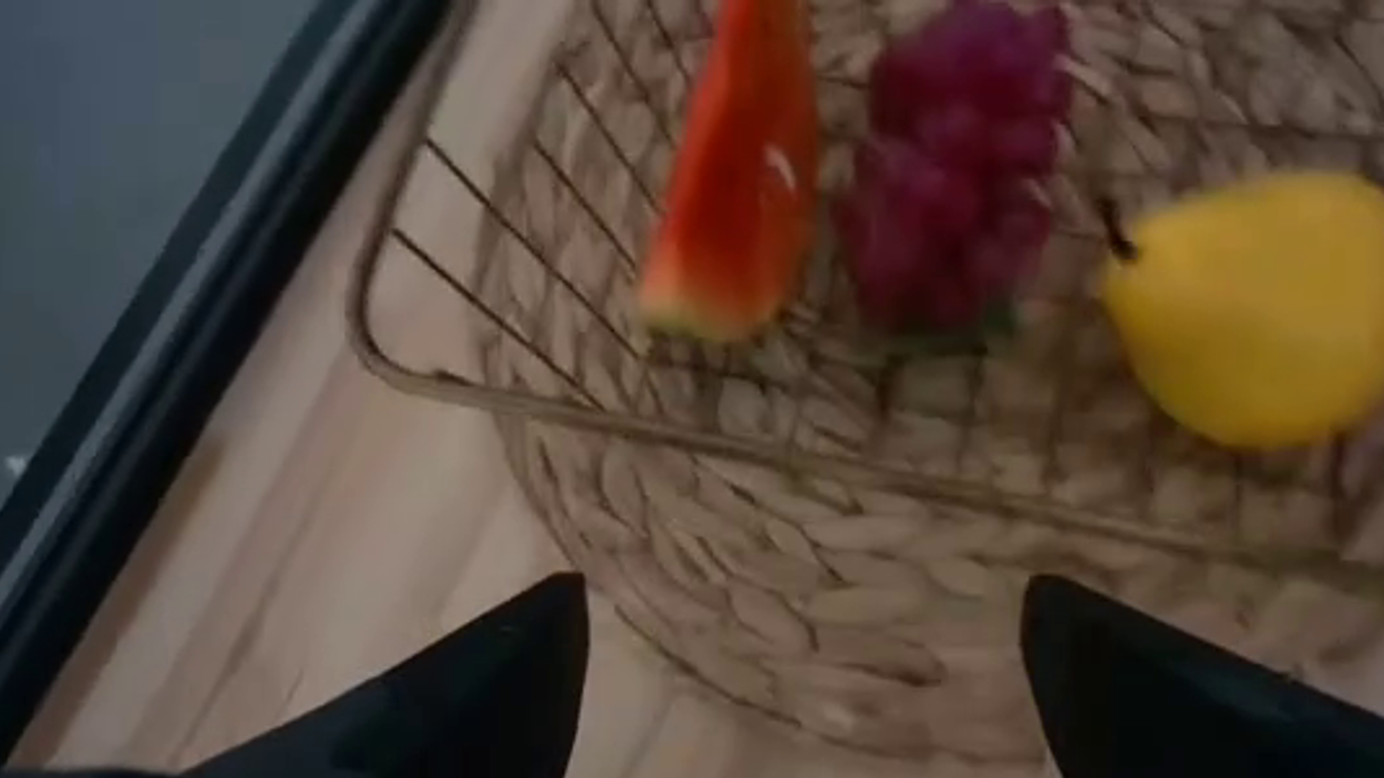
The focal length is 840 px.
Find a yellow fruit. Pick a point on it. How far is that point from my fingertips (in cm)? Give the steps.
Where the fingertips would meet: at (822, 621), depth ~ 11.0 cm
Yellow fruit: at (1266, 276), depth ~ 20.9 cm
Forward = object depth - fingertip depth = 20.9 - 11.0 = 9.9 cm
Right of the fingertips ~ 12.1 cm
Down from the fingertips ~ -6.9 cm
Distance = sqrt(forward**2 + right**2 + down**2) = sqrt(9.9**2 + 12.1**2 + (-6.9)**2) = 17.1 cm
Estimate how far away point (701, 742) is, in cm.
27.7
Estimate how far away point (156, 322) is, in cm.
32.9
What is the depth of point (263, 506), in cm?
32.0
